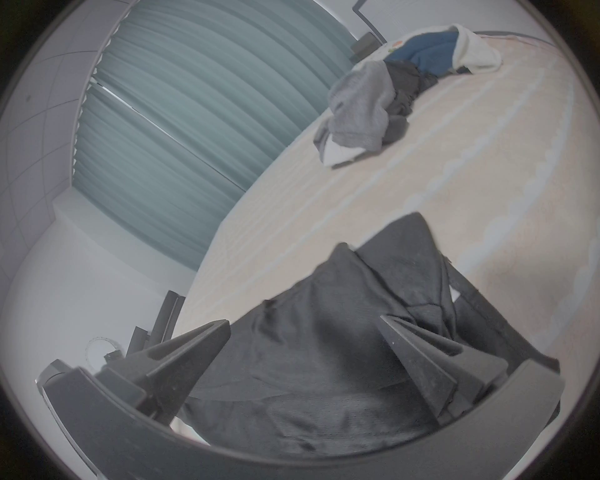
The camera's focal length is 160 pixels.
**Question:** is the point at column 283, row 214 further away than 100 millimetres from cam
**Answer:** yes

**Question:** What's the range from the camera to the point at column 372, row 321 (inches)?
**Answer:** Around 3.9 inches.

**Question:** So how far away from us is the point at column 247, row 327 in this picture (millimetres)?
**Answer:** Close to 215 millimetres.

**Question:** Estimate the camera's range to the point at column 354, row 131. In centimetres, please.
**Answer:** Its depth is about 20.5 centimetres.

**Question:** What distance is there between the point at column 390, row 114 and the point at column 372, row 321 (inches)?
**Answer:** Close to 11.5 inches.

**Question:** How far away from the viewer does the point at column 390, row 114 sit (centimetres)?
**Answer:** About 19.7 centimetres from the camera.

